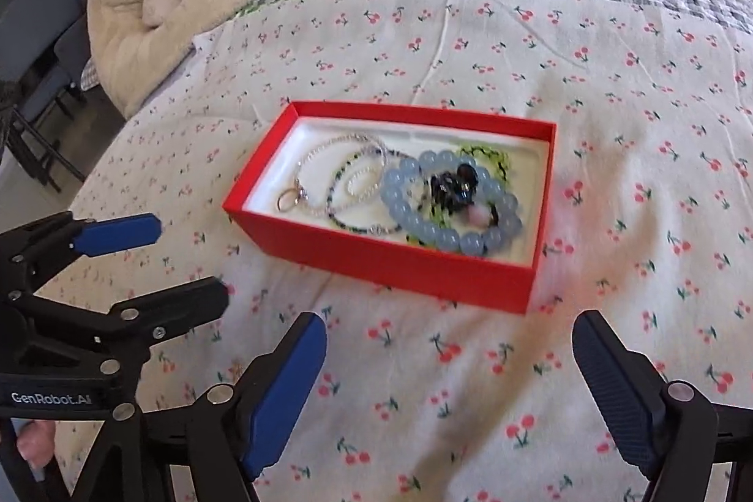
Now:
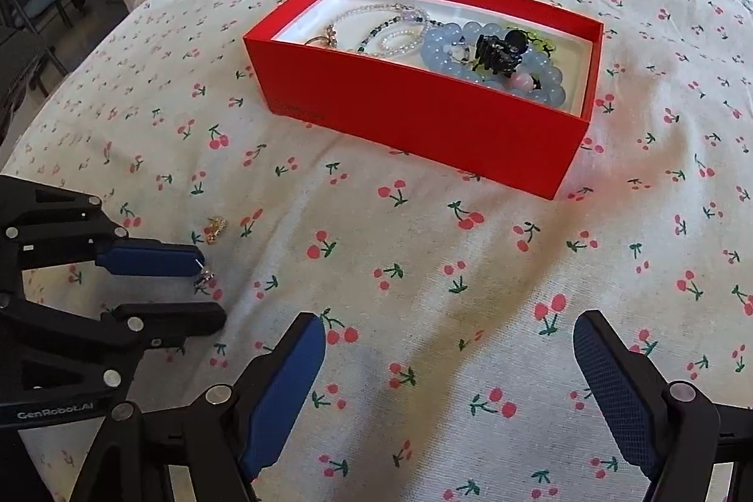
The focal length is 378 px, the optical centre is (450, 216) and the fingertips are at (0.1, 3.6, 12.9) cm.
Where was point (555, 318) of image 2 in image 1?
[526, 434]
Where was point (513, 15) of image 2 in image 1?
[466, 129]
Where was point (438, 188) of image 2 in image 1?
[419, 324]
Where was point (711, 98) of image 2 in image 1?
[686, 156]
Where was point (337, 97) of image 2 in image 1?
[317, 253]
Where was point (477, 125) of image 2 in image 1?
[439, 275]
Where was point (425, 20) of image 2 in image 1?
[383, 152]
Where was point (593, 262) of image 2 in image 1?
[557, 383]
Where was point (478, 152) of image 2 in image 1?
[451, 284]
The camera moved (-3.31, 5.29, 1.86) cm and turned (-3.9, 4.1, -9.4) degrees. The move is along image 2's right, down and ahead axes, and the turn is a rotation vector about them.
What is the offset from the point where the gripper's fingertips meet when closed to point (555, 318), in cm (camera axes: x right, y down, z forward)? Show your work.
In image 1: (526, 434)
Lens distortion: significant, but it mostly cancels in the depth
With the camera's turn undone = (526, 434) rotated by (3.9, -4.1, 9.4) degrees = (463, 406)
Parallax in x = 463 − 555 = -92 px
Pixels from centre = 463 − 450 = 13 px
Depth = (focal length × move right − pixels from centre × move ahead) / parallax = (378 × (-3.31) − 13 × 1.86) / (-92) = (-1251.18 − 24.18) / (-92) = -1275.36 / (-92) = 13.9 cm
Right of the camera ≈ 4.0 cm
Down from the camera ≈ 3.9 cm
Offset = (right, down, depth) − fingertips = (4.0, 3.9, 13.9) − (0.1, 3.6, 12.9) = (3.9, 0.3, 1.0) cm
Between the fingers? maybe
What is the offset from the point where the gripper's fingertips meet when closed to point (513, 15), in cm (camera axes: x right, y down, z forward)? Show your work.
In image 1: (466, 129)
Lens distortion: too large to triangulate
Depth by eye ≈ 19.6 cm
Right of the camera ≈ 3.6 cm
Down from the camera ≈ -11.7 cm
Offset = (right, down, depth) − fingertips = (3.6, -11.7, 19.6) − (0.1, 3.6, 12.9) = (3.5, -15.3, 6.7) cm
Between the fingers? no
